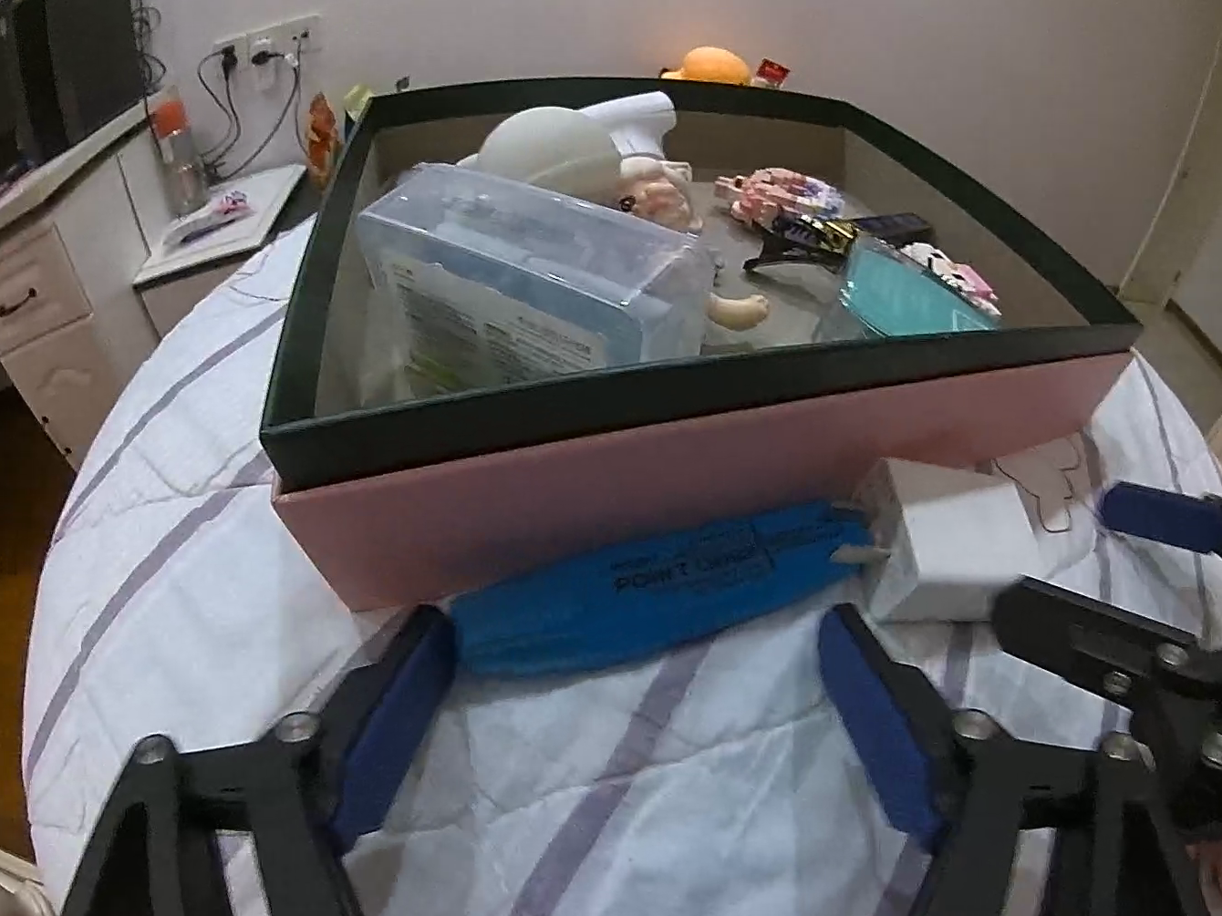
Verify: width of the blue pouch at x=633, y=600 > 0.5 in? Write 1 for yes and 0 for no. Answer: 1
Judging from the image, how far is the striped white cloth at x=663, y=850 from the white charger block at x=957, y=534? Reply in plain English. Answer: roughly 3.9 in
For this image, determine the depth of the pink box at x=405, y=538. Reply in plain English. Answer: It's 3.9 in away.
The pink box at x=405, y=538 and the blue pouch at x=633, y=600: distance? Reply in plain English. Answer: Somewhere around 1.9 in.
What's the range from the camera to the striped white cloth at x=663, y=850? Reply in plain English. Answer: About 3.5 in.
